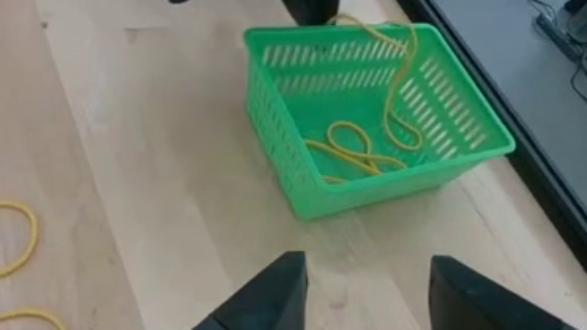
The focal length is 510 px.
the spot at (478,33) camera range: 218 cm
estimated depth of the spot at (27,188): 26 cm
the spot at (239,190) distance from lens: 30 cm
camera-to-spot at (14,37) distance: 31 cm
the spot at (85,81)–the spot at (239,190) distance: 11 cm
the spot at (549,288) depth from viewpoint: 34 cm
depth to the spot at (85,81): 31 cm
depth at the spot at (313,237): 30 cm
